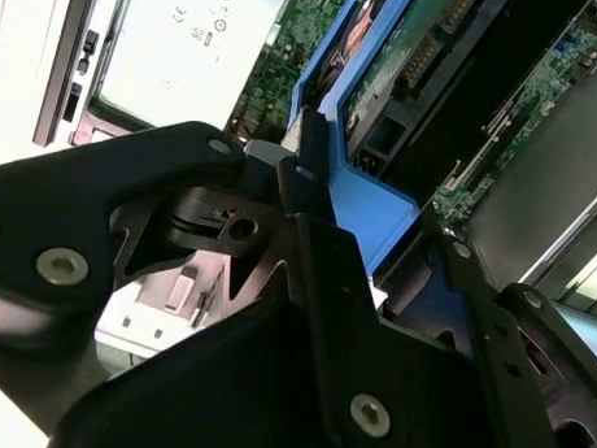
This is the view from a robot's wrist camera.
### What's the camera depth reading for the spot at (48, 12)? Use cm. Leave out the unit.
43.6

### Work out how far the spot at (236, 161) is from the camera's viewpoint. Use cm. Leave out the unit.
10.7

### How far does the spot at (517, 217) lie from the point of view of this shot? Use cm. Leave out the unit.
41.8

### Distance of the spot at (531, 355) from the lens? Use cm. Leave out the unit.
10.8

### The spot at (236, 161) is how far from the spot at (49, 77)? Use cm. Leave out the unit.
23.6

